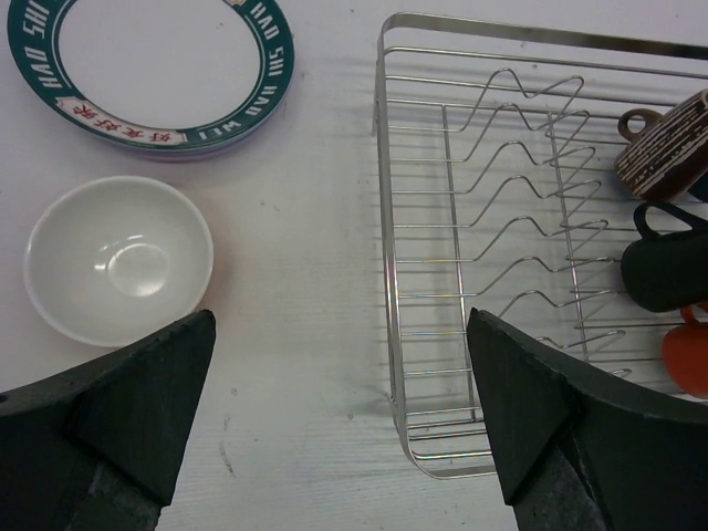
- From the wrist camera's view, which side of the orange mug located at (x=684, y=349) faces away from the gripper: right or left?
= right
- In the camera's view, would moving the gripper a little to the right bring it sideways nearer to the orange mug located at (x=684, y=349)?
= yes
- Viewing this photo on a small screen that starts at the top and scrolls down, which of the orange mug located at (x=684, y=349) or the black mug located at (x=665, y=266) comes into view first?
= the black mug
